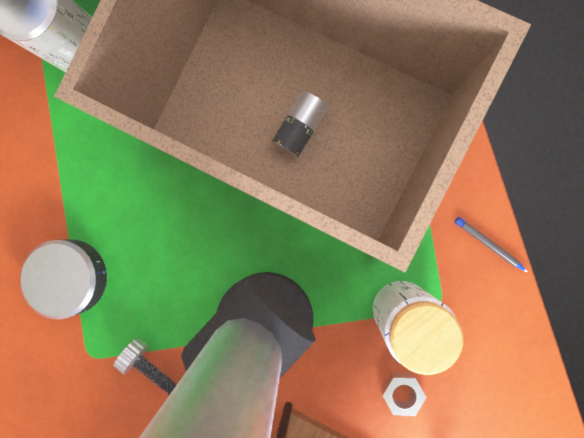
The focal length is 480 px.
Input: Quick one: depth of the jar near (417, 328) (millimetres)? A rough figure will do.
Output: 376 mm
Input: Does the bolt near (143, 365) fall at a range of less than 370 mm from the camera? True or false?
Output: False
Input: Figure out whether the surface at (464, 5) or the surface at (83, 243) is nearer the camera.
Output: The surface at (464, 5)
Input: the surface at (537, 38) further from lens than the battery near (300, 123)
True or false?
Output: True
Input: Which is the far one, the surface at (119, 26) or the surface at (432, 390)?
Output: The surface at (432, 390)
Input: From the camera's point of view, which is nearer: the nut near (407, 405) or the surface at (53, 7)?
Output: The surface at (53, 7)
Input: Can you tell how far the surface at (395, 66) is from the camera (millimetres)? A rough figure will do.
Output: 510 mm
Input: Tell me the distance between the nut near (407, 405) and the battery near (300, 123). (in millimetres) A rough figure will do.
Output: 313 mm
